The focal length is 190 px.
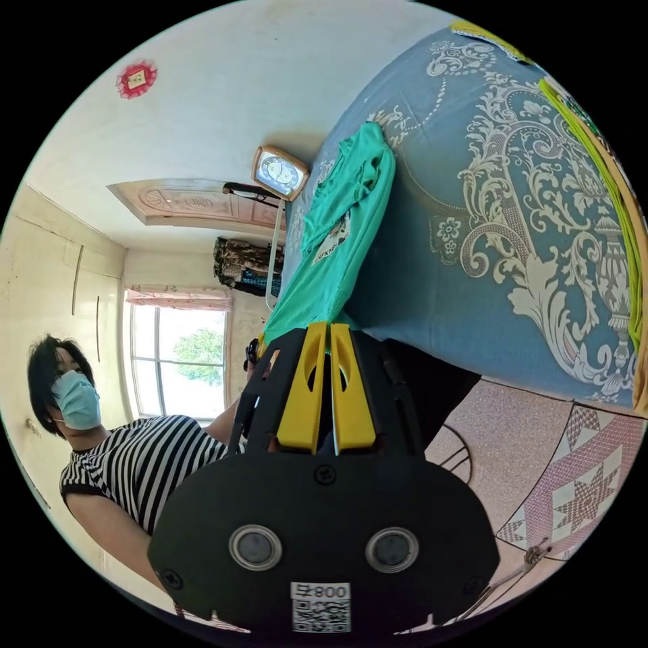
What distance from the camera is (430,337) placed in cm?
26.3

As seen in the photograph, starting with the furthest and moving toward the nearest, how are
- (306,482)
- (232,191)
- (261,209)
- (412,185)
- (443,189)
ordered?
(261,209), (232,191), (412,185), (443,189), (306,482)

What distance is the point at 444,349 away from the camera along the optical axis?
0.813ft

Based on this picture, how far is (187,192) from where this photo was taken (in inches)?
50.28

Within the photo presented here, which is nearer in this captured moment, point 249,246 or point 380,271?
point 380,271

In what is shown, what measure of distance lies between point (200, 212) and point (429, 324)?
2702mm

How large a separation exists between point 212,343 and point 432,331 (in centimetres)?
399.8

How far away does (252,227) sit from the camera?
2.27 meters

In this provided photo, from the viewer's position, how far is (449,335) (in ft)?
0.76

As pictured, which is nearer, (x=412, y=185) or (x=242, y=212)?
(x=412, y=185)

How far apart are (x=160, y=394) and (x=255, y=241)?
3.81 metres

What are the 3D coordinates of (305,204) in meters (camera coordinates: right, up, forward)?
(-0.120, 0.754, 0.983)

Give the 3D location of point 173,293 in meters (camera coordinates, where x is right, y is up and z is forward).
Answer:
(-2.834, 0.678, 2.821)

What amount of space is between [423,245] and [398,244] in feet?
0.20

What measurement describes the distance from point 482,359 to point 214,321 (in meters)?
3.97

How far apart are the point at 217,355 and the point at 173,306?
1.31 metres

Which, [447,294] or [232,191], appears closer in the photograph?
[447,294]

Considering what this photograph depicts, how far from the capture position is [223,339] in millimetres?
3473

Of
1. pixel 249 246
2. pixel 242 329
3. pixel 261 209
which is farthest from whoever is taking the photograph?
pixel 242 329

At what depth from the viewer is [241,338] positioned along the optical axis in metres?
3.51

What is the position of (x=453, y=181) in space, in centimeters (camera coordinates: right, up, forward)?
(20.7, 23.8, 20.4)

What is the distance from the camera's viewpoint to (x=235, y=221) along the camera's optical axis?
2.14 meters

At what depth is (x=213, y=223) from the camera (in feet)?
6.71
